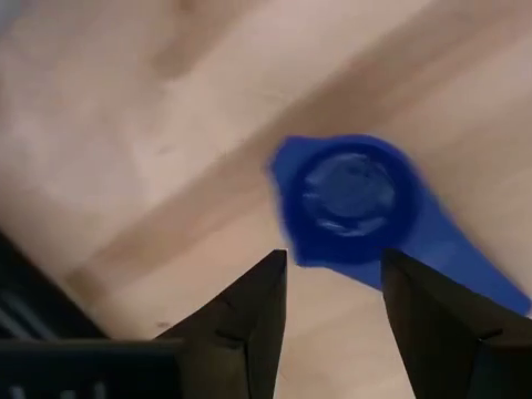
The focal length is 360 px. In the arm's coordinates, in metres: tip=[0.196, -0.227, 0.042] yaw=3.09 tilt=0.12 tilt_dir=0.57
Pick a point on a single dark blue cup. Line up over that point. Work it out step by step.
Single dark blue cup: at (353, 205)
Where the gripper would land: (334, 220)
Gap right in the image ≈ 0.007 m
Gap up in the image ≈ 0.005 m
Image right, in the arm's axes = (cos(yaw), sin(yaw)) = (cos(3.09), sin(3.09)) = (-0.999, 0.052)
Image up, in the arm's axes = (-sin(yaw), cos(yaw)) = (-0.052, -0.999)
Move = gap right · image right + gap up · image up = 0.007 · (-0.999, 0.052) + 0.005 · (-0.052, -0.999) = (-0.007, -0.005) m
Target = tip + move = (0.196, -0.227) + (-0.007, -0.005) = (0.189, -0.232) m
Distance to move = √((-0.007)² + (-0.005)²) = 0.009 m
Lined up before moving (within 0.02 m)? 0.009 < 0.02, so yes
